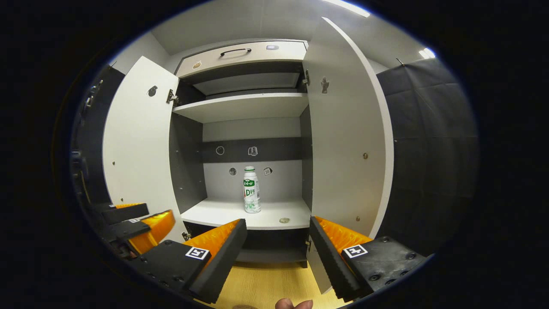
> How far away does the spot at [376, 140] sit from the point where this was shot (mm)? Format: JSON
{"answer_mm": 122}
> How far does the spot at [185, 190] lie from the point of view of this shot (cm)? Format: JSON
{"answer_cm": 45.0}
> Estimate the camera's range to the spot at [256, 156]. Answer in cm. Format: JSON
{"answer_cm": 66.7}
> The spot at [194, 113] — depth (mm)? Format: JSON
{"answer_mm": 436}
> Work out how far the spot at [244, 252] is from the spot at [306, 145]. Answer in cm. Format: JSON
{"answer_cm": 61.3}
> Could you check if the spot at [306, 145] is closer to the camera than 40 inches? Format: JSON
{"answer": true}
